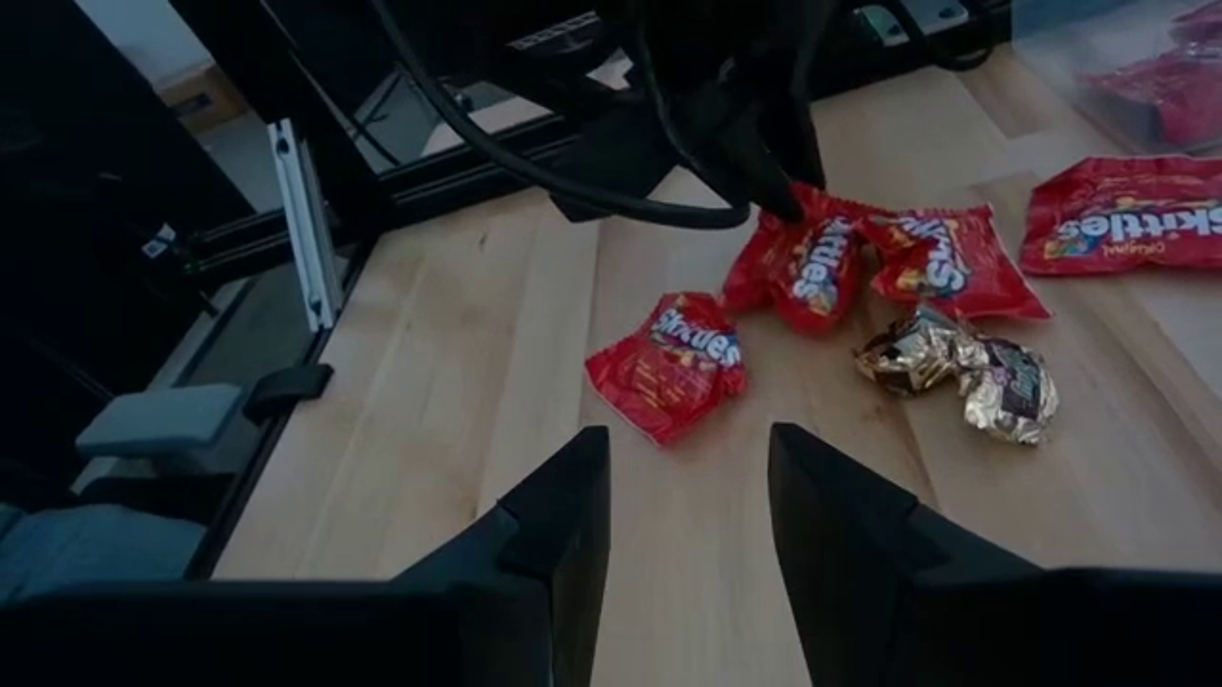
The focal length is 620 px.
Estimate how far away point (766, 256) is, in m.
0.284
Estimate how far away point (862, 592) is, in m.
0.069
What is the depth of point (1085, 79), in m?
0.320
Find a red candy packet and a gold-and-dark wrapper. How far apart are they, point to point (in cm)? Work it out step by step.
Red candy packet: at (663, 374), depth ≈ 27.8 cm
Gold-and-dark wrapper: at (1007, 390), depth ≈ 20.8 cm
Gap in the image plane ≈ 11.1 cm
Depth gap = 27.8 - 20.8 = 7.0 cm
Total distance = √(gap in the image plane² + depth gap²) = √(11.1² + 7.0²) = 13.1 cm
